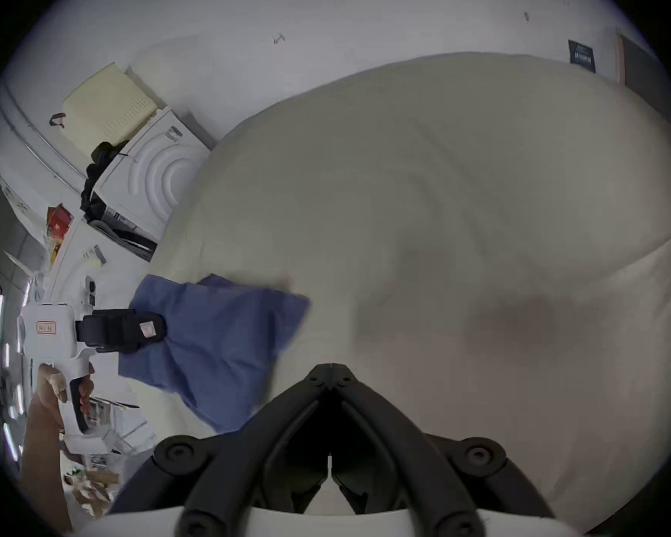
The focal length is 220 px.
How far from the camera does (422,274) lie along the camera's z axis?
173 millimetres

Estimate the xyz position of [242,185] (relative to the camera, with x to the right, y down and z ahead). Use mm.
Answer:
(-198, -176, 414)

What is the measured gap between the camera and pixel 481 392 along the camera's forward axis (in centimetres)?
11.3

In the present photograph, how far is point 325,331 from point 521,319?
0.17 m

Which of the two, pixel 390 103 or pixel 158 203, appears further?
pixel 158 203

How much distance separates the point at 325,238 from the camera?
237 mm

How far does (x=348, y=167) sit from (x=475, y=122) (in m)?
0.21

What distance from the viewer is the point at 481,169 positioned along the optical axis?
0.625ft

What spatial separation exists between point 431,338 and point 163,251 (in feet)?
2.22

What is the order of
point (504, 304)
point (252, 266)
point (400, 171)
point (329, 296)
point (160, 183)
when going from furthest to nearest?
point (160, 183) → point (252, 266) → point (400, 171) → point (329, 296) → point (504, 304)

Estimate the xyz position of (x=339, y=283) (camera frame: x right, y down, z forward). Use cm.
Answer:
(0.4, 1.4, 20.5)

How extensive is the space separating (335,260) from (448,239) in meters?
0.11

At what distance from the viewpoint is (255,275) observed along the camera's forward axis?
0.26 metres

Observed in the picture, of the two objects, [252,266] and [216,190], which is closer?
[252,266]

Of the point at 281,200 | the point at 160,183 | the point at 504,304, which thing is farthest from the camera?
the point at 160,183

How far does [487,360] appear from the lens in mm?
122

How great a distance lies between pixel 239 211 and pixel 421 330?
0.35 meters

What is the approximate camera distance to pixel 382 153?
0.875 ft

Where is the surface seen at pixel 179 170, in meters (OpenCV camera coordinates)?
(-0.700, -0.441, 0.749)

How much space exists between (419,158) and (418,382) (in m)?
0.24

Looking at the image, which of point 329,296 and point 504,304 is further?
point 329,296

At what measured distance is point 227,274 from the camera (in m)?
0.29

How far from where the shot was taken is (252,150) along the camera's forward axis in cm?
51.4
